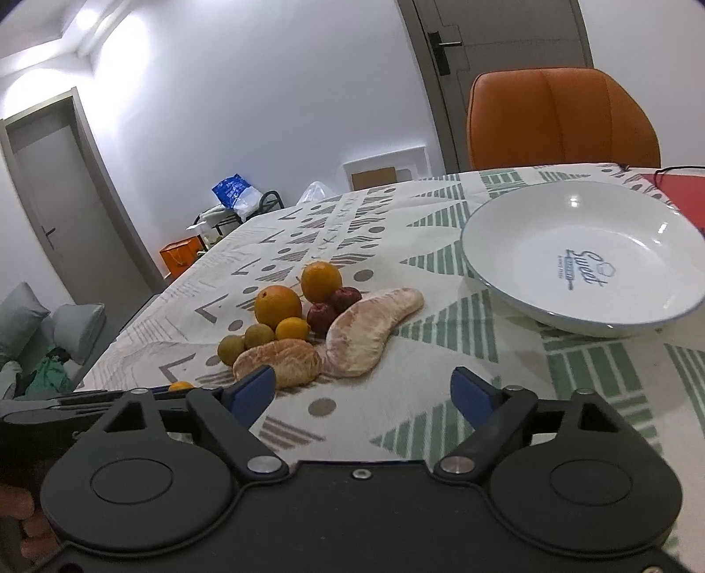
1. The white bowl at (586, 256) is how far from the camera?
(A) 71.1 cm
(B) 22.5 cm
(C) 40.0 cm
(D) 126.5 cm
(B)
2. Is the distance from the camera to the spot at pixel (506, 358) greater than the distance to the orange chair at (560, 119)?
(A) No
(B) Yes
(A)
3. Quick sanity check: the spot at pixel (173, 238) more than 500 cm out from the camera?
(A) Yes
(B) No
(B)
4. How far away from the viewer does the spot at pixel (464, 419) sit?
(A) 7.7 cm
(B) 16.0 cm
(B)
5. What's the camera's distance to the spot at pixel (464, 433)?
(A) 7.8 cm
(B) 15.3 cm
(B)
